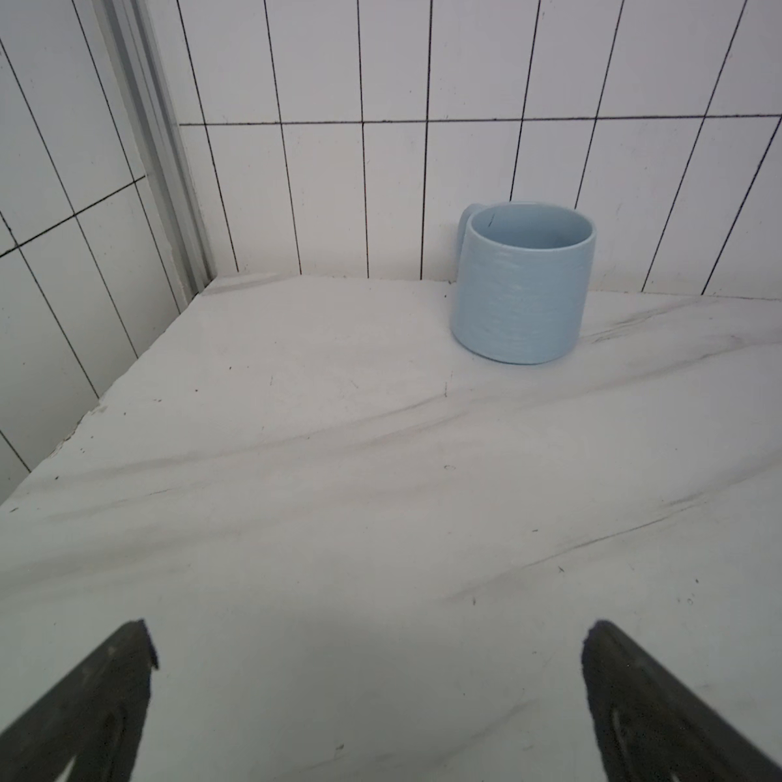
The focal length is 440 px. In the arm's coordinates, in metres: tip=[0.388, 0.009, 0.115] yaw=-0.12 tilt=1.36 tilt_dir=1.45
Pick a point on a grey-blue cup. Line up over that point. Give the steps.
Grey-blue cup: pixel (531, 259)
Spot straight below the gripper: (357, 769)
Offset right in the picture ~ 0.122 m
Offset up in the picture ~ 0.235 m
Picture right, in the arm's axes = (cos(yaw), sin(yaw)) = (cos(-0.12), sin(-0.12)) = (0.993, -0.120)
Picture up, in the arm's axes = (-sin(yaw), cos(yaw)) = (0.120, 0.993)
Move = offset right * picture right + offset up * picture up = 0.122 * (0.993, -0.120) + 0.235 * (0.120, 0.993) = (0.149, 0.219) m
Target = tip + move = (0.388, 0.009) + (0.149, 0.219) = (0.537, 0.228) m
Distance to move = sqrt(0.149**2 + 0.219**2) = 0.265 m
Already lined up (within 0.02 m)? 0.265 >= 0.02, so no
